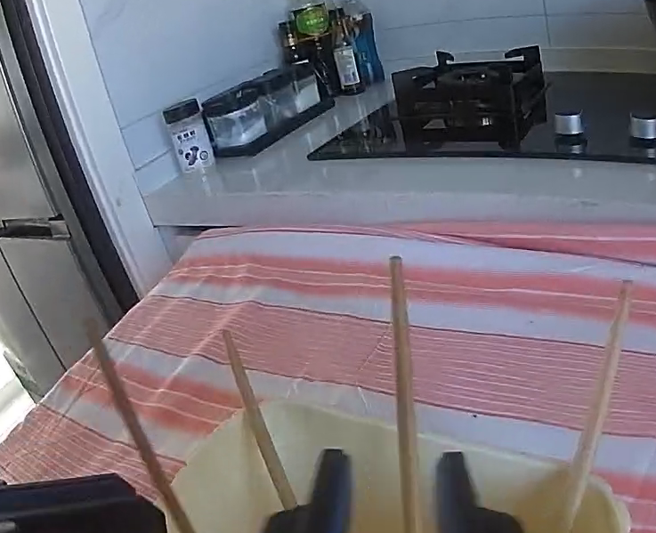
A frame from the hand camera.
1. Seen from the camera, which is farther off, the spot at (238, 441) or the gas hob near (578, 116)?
the gas hob near (578, 116)
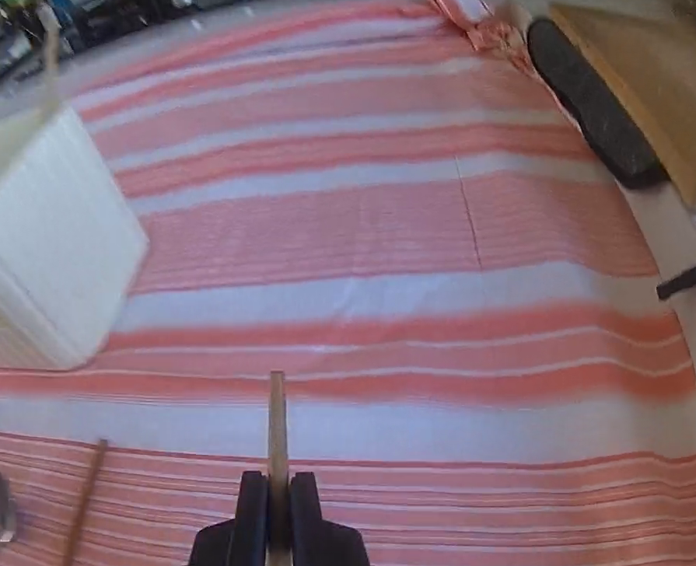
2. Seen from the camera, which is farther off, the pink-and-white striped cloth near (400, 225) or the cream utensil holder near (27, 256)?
the pink-and-white striped cloth
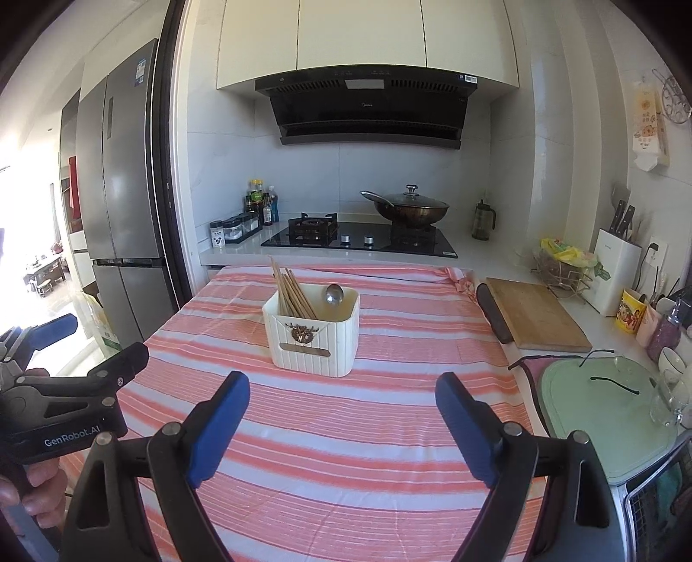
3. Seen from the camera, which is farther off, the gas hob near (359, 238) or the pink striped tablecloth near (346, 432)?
the gas hob
